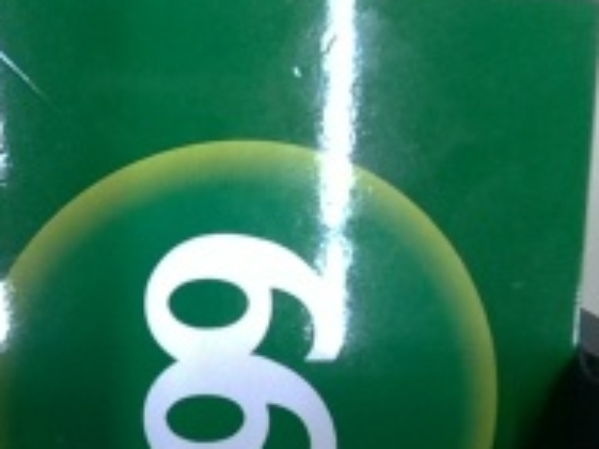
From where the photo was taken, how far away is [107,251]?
70 mm

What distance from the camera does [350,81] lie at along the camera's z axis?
75mm

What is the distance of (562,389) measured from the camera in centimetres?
8.5

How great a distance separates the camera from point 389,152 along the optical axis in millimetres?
77

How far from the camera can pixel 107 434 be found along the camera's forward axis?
0.232 ft

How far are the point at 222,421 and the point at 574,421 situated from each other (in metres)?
0.04

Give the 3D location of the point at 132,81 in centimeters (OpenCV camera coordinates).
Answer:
(-1.7, -1.4, 7.0)

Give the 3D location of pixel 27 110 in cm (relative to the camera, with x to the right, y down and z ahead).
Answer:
(-2.8, -1.2, 6.8)

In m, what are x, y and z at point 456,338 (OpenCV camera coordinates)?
(0.017, 0.013, 0.080)

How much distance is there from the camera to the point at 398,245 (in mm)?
78

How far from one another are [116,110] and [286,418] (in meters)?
0.04

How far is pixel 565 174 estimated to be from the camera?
0.273ft

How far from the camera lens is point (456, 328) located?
0.264ft

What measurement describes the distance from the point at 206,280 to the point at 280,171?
0.01 m

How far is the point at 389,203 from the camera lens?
77mm

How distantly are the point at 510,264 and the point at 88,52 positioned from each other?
50 millimetres
